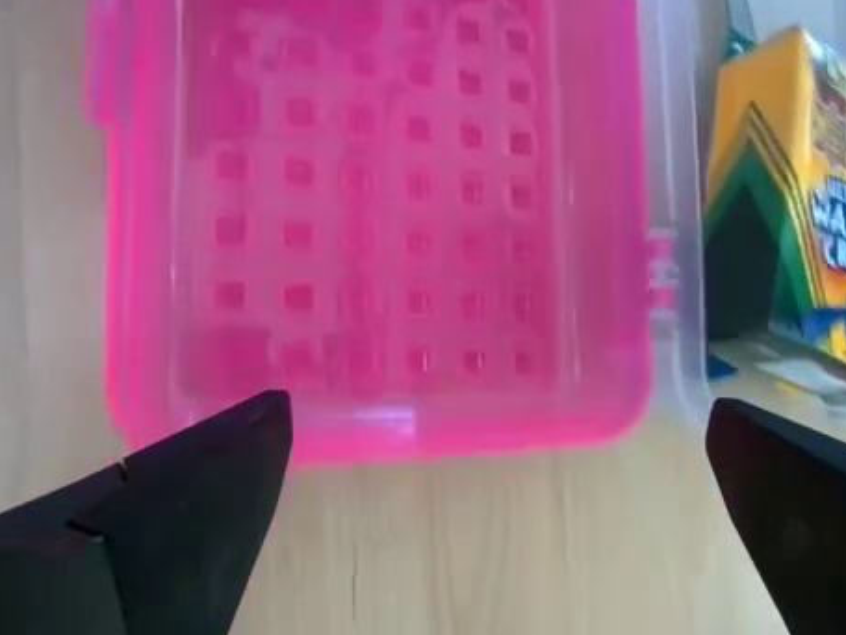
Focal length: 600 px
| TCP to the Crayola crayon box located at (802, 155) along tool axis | 9 cm |
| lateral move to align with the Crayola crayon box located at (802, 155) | right 10 cm |
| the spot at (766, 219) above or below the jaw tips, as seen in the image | above |
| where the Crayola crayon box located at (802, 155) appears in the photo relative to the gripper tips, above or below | above |
